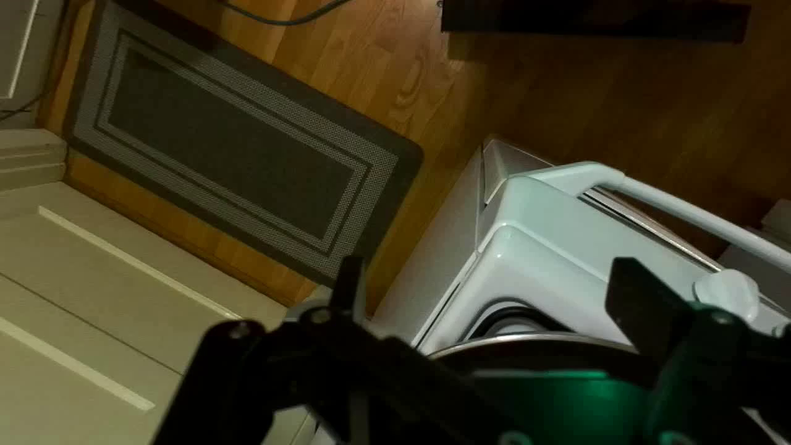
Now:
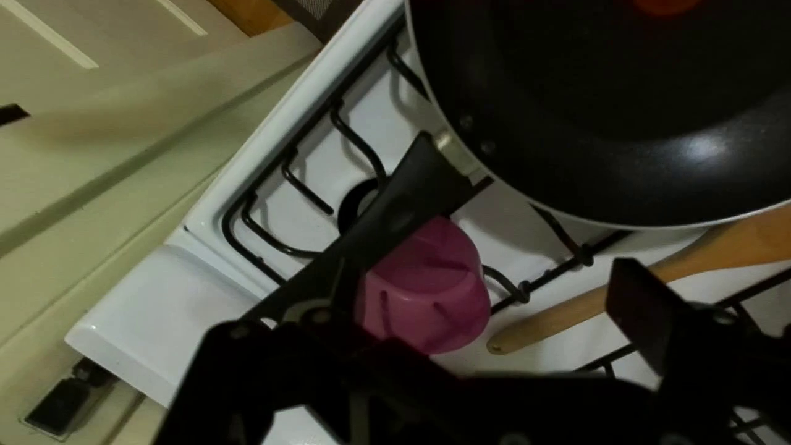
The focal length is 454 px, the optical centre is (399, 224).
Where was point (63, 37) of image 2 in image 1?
[129, 390]
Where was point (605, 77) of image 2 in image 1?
out of view
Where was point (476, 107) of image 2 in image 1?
out of view
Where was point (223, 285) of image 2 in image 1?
out of view
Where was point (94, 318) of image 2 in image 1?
out of view
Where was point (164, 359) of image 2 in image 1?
out of view
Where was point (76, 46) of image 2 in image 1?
[139, 394]
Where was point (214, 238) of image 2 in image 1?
out of view
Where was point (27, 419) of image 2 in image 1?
out of view
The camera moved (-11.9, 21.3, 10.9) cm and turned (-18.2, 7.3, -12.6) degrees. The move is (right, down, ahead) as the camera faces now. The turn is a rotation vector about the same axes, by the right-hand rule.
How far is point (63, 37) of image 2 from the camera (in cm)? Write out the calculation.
Same point in image 1: (129, 390)
Lens distortion: small
Corrected for the turn = (129, 390) rotated by (18.2, -7.3, 12.6) degrees = (42, 177)
Parallax in y = 177 - 37 = 140 px
Pixels from centre = 177 - 224 = -47 px
Depth = (focal length * move down - pixels from centre * move ahead) / parallax = (454 * 21.3 - (-47) * 10.9) / 140 = (9670.2 - (-512.3)) / 140 = 10182.5 / 140 = 72.7 cm
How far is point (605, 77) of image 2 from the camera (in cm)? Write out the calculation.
Same point in image 1: out of view, so can't triangulate
Estimated depth ~ 25.9 cm
